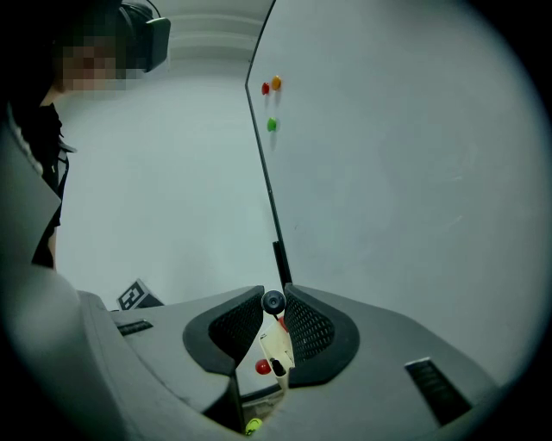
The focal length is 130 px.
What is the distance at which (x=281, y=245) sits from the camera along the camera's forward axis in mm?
282

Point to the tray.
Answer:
(277,350)

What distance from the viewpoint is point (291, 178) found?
0.659 ft

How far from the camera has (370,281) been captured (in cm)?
9.9

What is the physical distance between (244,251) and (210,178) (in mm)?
458

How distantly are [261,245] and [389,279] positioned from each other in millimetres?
670

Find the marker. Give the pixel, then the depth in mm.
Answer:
[272, 301], 92 mm

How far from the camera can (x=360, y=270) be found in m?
0.110

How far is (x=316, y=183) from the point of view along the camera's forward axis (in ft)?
0.497

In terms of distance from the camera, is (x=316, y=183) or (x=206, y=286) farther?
(x=206, y=286)

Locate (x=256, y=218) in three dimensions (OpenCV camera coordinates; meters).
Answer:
(-0.116, -0.005, 0.740)

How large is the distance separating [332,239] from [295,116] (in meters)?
0.175

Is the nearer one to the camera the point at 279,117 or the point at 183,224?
the point at 279,117

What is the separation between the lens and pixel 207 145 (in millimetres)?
708

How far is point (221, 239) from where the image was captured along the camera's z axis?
647mm

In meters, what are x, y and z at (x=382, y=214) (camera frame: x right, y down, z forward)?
(0.082, -0.003, 0.085)

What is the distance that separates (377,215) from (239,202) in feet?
2.299

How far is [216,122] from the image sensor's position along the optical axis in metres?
0.757
